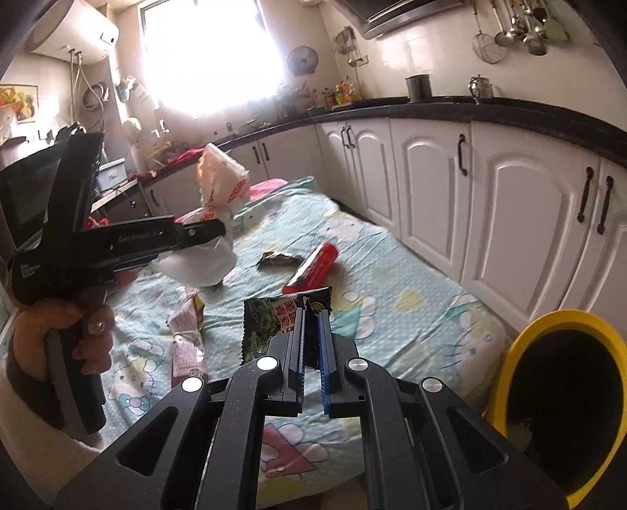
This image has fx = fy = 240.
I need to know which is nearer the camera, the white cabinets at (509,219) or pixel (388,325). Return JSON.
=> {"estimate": "pixel (388,325)"}
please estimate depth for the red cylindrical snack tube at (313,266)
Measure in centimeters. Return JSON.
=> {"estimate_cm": 28.7}
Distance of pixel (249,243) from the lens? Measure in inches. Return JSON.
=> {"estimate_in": 16.8}
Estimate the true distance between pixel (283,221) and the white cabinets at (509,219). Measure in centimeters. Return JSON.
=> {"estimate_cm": 60.0}
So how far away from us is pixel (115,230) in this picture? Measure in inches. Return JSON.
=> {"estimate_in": 3.9}
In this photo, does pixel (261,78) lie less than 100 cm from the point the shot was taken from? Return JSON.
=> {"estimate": false}
